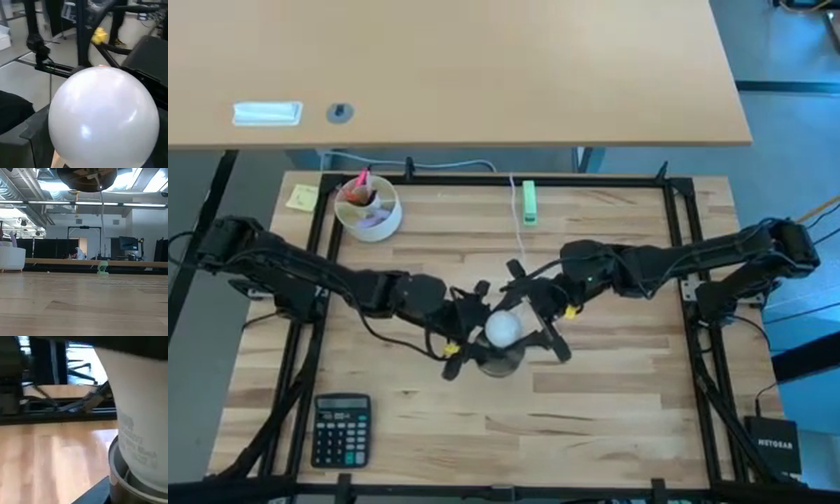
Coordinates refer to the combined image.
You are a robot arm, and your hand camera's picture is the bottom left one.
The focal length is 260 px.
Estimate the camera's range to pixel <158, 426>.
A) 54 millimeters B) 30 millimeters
A

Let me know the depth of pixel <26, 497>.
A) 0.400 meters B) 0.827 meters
A

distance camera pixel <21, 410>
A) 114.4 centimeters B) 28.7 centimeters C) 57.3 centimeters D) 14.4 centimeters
C

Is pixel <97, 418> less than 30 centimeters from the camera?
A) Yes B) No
B

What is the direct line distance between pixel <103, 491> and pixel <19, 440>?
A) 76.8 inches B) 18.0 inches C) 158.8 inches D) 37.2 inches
B

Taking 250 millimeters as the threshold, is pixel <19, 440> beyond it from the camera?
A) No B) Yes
B

